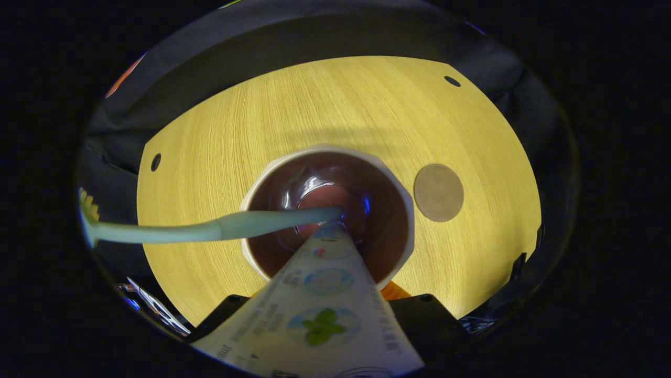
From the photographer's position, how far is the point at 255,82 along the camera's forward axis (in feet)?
0.901

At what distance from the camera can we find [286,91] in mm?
273

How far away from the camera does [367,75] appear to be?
285mm

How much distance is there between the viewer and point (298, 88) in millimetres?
275

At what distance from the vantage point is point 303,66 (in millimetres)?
283

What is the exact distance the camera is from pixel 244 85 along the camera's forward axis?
27.3 centimetres

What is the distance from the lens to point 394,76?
0.945ft
